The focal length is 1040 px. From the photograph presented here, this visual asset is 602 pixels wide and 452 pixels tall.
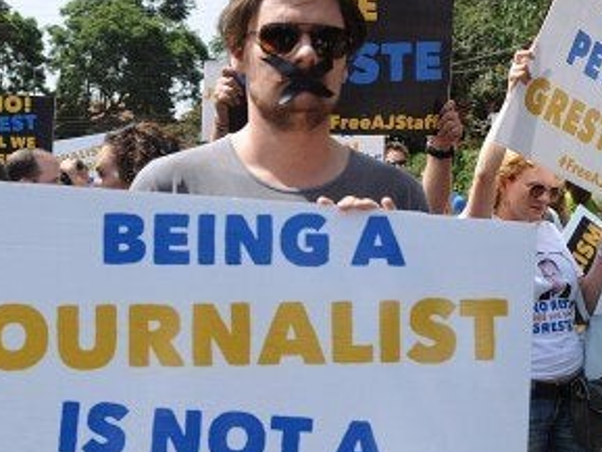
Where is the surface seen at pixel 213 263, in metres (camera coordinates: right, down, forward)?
(-0.16, 0.07, 1.94)

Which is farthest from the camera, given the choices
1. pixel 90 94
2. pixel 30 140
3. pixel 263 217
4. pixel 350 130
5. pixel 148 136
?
pixel 90 94

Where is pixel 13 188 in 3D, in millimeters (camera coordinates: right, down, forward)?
(-523, -68, 1878)

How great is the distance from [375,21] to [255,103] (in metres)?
2.01

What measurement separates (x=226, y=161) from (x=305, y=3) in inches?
13.7

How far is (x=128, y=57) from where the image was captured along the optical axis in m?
60.3

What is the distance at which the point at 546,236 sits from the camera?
401cm

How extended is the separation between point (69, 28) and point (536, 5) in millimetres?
47224

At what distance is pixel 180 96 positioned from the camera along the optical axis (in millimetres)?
62543

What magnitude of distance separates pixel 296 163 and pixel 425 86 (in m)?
1.98

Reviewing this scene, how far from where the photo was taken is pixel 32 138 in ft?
36.1

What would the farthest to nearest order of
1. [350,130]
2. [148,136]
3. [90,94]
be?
[90,94], [148,136], [350,130]

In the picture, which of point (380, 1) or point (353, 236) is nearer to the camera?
point (353, 236)

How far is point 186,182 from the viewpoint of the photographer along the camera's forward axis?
82.2 inches

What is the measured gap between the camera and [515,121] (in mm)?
3222

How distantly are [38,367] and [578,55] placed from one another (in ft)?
7.04

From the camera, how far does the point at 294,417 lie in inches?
75.1

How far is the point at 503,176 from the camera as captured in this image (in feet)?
13.0

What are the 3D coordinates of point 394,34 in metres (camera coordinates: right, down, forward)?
(0.35, -0.73, 3.95)

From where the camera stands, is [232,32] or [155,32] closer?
[232,32]

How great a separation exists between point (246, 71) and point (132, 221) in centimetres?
40

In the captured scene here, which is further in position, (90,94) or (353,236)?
(90,94)

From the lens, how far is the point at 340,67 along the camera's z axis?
2034mm
